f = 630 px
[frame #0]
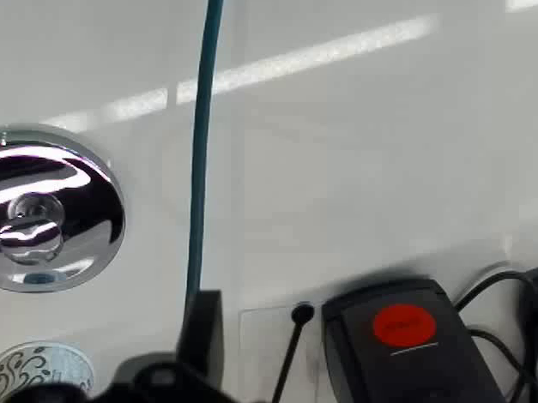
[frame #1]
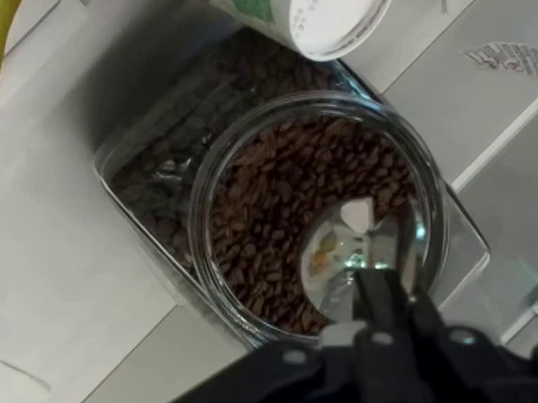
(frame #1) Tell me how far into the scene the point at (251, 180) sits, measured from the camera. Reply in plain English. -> I'd say 34.4 centimetres.
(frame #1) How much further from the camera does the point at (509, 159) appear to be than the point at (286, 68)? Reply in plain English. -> It's 17.0 centimetres farther away.
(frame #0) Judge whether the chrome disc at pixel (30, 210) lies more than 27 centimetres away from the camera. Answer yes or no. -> yes
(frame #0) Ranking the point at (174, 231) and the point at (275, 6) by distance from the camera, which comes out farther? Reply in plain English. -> The point at (174, 231), it's more distant.
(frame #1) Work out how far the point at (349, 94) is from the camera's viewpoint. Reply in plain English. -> Close to 28.9 centimetres.
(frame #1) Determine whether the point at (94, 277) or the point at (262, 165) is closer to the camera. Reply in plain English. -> The point at (262, 165), it seems.
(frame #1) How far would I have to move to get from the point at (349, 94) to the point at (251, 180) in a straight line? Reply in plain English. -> I get 8.1 centimetres.
